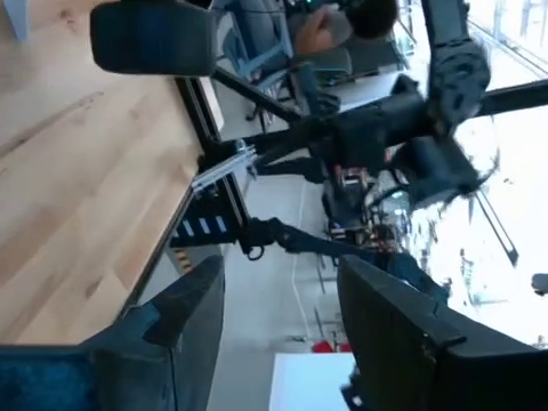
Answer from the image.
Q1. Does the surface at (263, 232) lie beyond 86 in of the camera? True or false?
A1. false

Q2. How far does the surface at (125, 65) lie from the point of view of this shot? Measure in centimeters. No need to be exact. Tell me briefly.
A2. The distance from the camera to the surface at (125, 65) is 25 cm.

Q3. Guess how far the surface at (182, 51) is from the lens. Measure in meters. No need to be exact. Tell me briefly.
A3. The range from the camera to the surface at (182, 51) is 0.26 m.

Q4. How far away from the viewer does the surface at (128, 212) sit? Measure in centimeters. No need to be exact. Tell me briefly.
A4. The estimated depth of the surface at (128, 212) from the camera is 50 cm.

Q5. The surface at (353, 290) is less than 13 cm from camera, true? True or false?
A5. true

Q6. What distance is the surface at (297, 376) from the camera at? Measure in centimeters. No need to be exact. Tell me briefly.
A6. The distance from the camera to the surface at (297, 376) is 341 cm.

